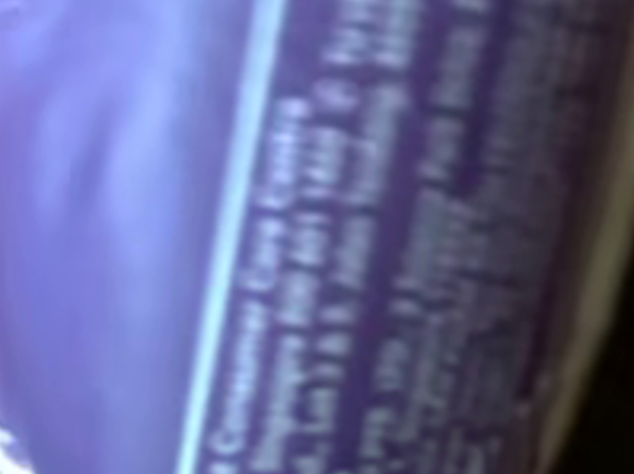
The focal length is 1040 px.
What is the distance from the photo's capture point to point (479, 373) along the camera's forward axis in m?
0.063

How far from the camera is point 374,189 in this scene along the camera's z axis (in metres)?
0.056

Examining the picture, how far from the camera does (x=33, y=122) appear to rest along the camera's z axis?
0.062 metres

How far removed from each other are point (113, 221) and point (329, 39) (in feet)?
0.054

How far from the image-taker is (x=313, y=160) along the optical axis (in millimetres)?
56

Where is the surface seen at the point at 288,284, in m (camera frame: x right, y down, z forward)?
(-0.002, 0.003, 0.058)

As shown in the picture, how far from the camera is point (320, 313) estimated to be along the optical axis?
0.058m

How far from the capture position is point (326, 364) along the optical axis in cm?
5.9

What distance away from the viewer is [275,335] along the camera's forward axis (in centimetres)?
5.8

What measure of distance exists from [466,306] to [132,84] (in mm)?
23

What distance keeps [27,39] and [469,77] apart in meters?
0.027

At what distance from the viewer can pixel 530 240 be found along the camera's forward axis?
61 millimetres

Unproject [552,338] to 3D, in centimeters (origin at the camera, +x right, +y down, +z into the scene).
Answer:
(1.5, 0.6, 6.6)

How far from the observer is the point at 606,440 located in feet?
0.323

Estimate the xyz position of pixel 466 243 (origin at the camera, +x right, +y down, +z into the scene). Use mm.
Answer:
(8, 0, 59)
